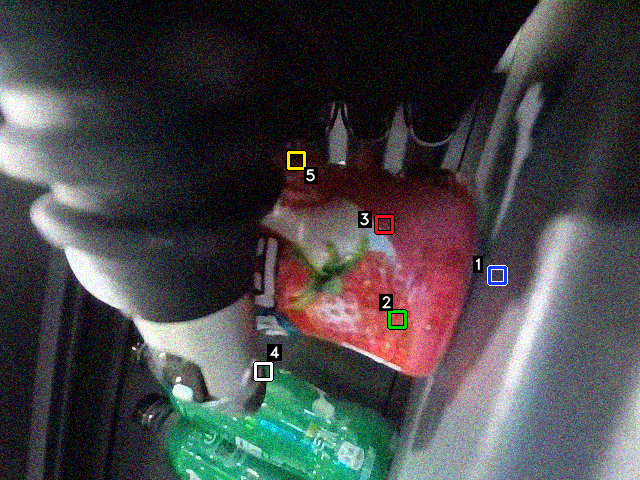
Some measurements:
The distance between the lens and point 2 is 3.2 inches.
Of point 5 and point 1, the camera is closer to point 1.
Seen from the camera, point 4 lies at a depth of 3.5 inches.
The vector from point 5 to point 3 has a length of 1.4 inches.
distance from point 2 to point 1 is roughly 1.1 inches
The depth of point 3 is 3.2 inches.
